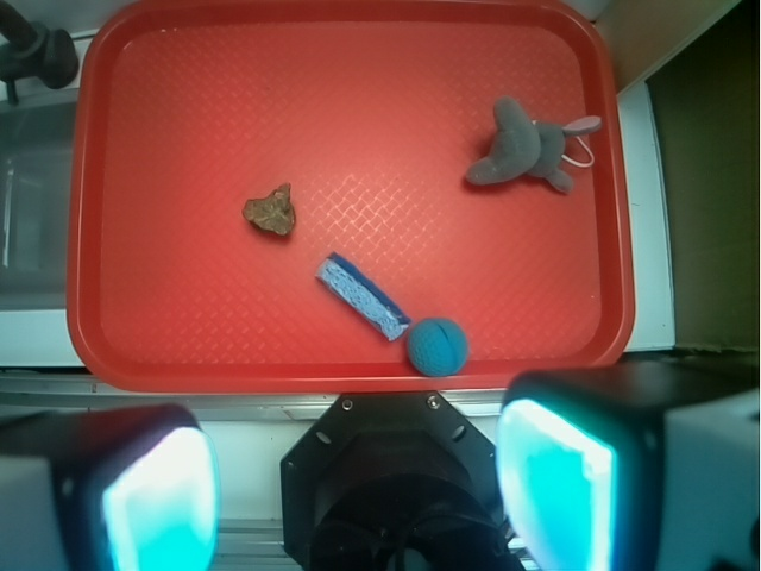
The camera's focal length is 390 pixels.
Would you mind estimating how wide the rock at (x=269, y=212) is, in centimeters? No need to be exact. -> approximately 3 centimeters
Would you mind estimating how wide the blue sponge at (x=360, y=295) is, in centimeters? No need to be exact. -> approximately 2 centimeters
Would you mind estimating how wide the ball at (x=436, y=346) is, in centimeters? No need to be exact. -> approximately 4 centimeters
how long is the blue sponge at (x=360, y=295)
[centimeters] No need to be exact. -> approximately 7 centimeters
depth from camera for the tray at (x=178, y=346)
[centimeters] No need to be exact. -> approximately 28 centimeters
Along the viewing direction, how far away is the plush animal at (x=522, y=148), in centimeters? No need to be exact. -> approximately 24 centimeters
